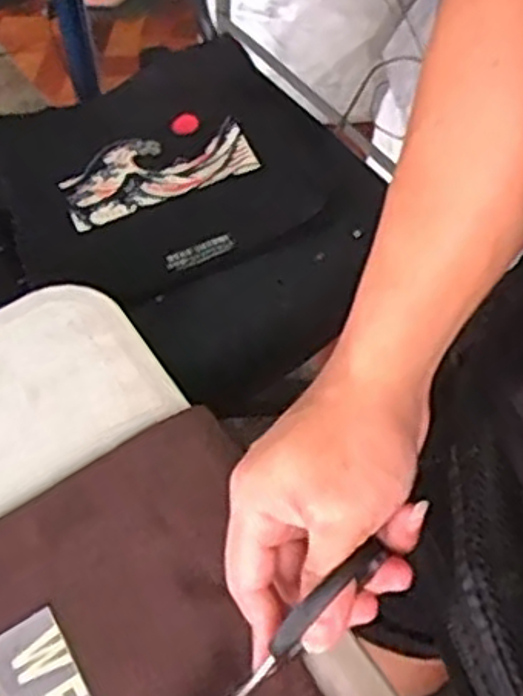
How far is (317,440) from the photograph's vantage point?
38.7 cm

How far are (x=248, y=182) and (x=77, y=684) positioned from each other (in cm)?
56.8

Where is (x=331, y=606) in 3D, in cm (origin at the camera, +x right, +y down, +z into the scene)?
(2.8, 10.3, 38.6)

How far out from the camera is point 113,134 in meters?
0.925

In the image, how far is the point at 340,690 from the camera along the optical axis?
436 mm

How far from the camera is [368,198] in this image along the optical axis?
2.857 feet

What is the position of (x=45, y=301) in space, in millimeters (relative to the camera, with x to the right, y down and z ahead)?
(-139, -31, 555)

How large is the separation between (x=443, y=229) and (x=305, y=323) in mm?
481

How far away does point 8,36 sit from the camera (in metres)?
1.778

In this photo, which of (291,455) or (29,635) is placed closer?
(291,455)

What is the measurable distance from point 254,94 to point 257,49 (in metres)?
0.496

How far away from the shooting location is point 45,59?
1708mm

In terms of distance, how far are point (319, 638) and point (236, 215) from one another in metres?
0.547

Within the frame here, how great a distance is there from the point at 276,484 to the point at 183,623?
0.100 m

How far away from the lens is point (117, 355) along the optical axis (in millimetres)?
530

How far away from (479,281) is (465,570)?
127 millimetres

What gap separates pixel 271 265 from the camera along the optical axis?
0.853m

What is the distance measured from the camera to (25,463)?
0.495m

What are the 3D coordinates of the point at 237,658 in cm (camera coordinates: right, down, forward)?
(-1.2, 14.3, 44.3)
